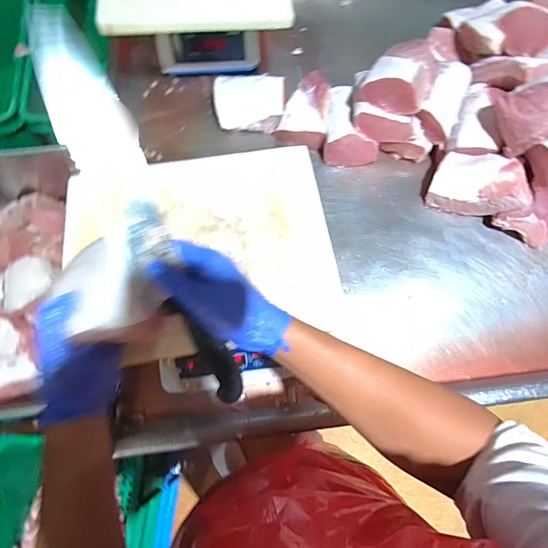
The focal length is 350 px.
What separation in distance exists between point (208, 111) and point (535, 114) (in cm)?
65.4

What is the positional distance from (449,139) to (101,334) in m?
0.747

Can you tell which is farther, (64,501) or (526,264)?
(526,264)

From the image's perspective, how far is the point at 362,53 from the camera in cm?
110.1

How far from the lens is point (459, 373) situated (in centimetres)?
63.4

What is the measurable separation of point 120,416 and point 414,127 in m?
0.776

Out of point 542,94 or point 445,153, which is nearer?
point 542,94

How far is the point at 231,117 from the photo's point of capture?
794 mm

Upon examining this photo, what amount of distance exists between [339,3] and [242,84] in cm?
50.3

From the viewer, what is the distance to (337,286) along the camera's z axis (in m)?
0.487

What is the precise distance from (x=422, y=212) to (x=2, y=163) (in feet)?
3.843

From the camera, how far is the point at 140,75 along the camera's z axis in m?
0.873

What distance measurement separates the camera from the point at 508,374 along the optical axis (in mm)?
639

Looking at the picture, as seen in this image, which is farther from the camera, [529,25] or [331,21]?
[331,21]

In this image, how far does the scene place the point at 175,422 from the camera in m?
0.580

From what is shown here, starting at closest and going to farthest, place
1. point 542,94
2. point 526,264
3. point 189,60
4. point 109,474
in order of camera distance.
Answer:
1. point 109,474
2. point 542,94
3. point 526,264
4. point 189,60

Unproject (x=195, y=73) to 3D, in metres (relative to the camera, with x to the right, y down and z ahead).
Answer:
(-0.194, -0.495, 0.871)

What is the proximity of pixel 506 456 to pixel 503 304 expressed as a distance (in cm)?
50.9

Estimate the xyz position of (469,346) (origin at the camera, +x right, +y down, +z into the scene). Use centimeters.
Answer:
(36.1, 13.4, 65.1)

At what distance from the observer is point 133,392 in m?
0.589

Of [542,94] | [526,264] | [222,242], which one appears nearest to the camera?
[222,242]

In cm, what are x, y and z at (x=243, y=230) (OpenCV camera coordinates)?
(-4.5, -6.5, 52.2)

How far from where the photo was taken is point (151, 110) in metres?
0.821
